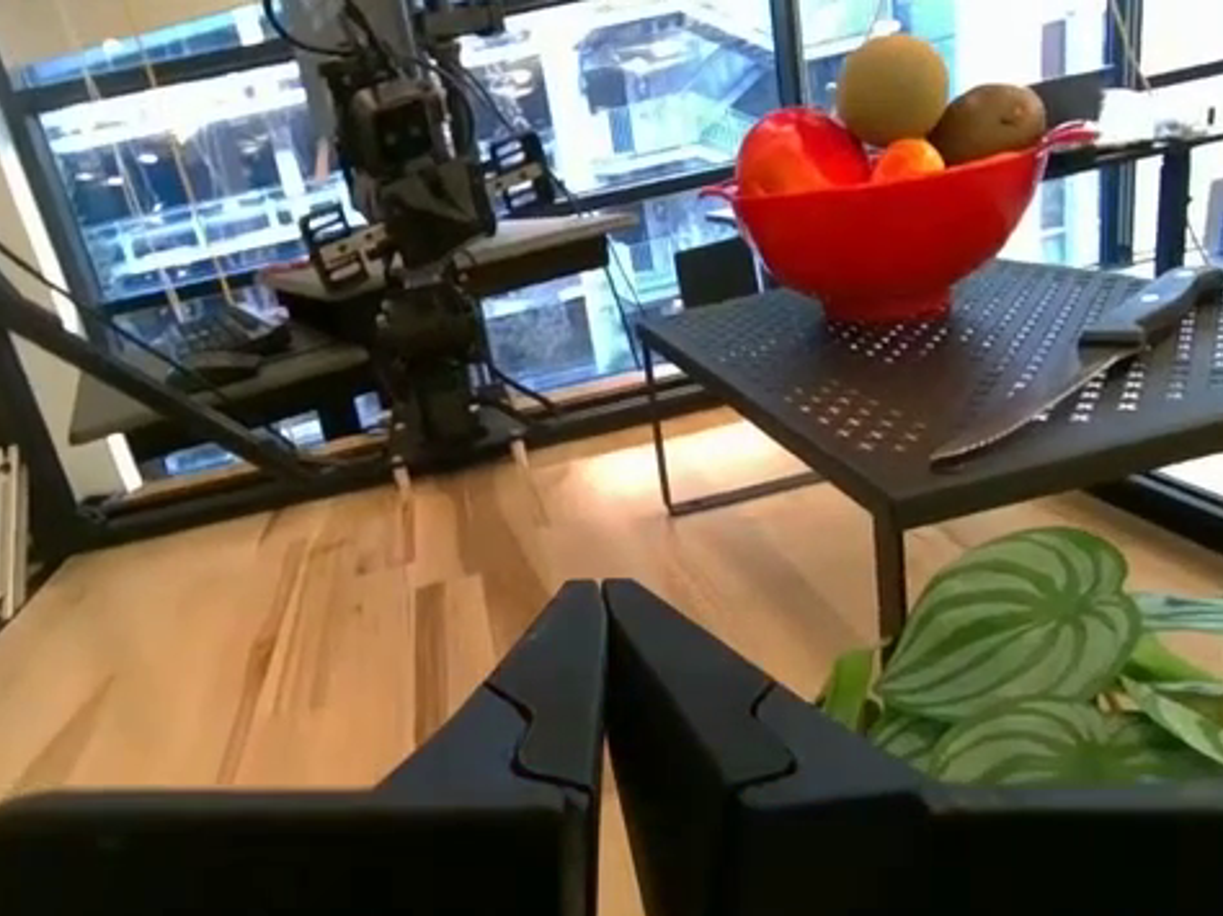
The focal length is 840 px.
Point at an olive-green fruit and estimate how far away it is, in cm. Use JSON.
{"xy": [891, 81], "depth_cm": 40.1}
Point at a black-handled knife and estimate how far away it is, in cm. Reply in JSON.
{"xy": [1121, 336], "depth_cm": 30.2}
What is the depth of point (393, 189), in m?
0.563
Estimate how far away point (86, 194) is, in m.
3.393
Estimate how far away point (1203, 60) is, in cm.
368.5
